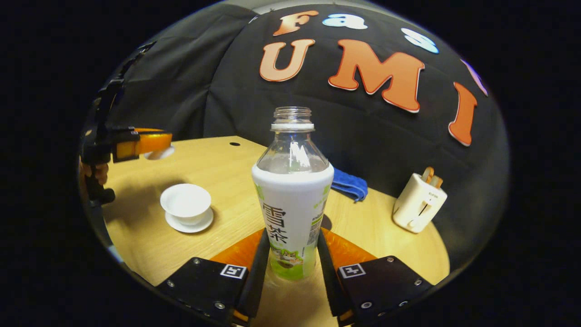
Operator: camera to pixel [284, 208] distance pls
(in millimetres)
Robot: Depth: 85 millimetres.
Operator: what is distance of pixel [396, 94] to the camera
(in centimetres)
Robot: The depth is 36 centimetres.
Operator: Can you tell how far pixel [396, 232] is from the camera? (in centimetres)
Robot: 29 centimetres from the camera.
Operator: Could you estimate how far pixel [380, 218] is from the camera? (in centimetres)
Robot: Maybe 35 centimetres.
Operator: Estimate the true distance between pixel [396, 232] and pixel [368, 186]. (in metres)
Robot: The distance is about 0.27 metres.
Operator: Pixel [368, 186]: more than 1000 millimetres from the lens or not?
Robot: No
